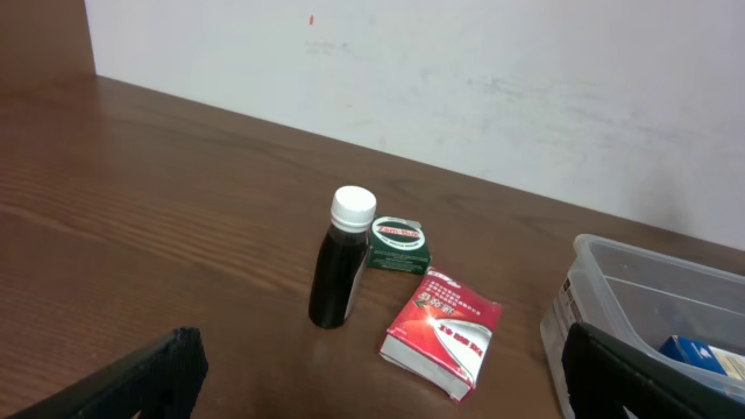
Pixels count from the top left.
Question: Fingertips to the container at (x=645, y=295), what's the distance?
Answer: About 33.2 centimeters.

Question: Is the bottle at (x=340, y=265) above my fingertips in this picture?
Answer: Yes.

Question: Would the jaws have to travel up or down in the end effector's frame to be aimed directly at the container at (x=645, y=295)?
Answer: Down.

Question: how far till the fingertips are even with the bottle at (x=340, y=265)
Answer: About 15.2 centimeters.

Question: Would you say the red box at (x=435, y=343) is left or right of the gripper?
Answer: Right.

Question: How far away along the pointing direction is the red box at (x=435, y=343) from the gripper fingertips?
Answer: About 12.9 centimeters.

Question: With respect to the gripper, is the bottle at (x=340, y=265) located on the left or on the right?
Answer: Left.

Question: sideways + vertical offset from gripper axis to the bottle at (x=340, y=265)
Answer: Left: 2.5 centimeters; down: 8.1 centimeters.

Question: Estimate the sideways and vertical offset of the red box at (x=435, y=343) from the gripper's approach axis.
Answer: Right: 4.3 centimeters; down: 13.1 centimeters.

